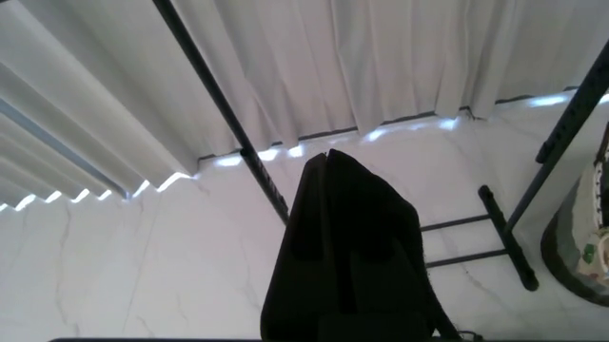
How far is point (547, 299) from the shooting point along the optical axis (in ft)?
3.273

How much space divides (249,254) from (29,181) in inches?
50.94

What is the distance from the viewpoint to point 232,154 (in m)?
1.666

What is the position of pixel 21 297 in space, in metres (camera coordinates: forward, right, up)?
(1.460, -1.339, -0.593)

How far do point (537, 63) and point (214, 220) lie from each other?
62.32 inches

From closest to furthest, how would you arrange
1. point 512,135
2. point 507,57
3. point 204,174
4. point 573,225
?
point 573,225
point 507,57
point 512,135
point 204,174

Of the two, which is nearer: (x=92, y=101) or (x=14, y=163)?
(x=92, y=101)

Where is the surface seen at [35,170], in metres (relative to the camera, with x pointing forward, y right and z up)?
(1.542, -1.348, 0.015)

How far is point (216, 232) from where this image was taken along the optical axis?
4.708 ft

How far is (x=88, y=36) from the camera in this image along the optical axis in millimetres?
1101

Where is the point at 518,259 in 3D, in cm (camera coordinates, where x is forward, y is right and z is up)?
(105.2, 73.5, -29.7)

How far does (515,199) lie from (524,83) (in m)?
0.561

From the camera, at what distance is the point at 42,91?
1.155 m

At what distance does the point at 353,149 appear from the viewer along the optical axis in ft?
4.994

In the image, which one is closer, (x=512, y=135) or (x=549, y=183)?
(x=549, y=183)

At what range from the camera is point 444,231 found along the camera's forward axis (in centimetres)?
120.1

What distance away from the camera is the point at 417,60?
52.75 inches

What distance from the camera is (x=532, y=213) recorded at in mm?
1162

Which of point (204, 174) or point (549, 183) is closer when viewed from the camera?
point (549, 183)

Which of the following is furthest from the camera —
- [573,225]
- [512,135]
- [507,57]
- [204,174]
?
[204,174]

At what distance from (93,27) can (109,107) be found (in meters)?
0.318

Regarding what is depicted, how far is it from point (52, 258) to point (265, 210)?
1129 millimetres

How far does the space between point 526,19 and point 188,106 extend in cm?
141.1
